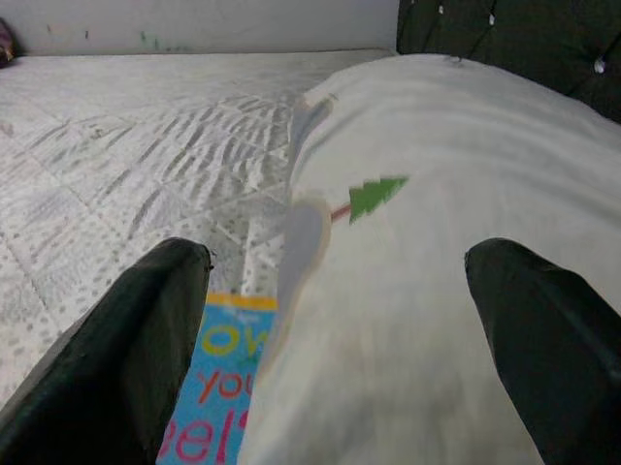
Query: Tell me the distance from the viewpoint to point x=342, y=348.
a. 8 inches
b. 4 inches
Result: a
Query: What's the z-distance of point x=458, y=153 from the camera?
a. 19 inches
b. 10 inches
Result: b
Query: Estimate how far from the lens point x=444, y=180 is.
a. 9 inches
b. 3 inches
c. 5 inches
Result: a
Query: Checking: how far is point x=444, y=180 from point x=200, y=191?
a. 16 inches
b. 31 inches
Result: a
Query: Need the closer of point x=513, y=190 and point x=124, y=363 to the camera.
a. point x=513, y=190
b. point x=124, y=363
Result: b
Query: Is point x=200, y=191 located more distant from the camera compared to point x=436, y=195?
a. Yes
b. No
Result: a
